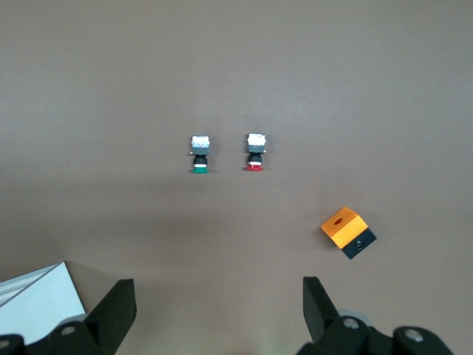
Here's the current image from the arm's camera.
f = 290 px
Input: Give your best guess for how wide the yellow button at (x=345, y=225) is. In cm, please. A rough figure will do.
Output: 7 centimetres.
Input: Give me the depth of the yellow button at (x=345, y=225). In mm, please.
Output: 567 millimetres.
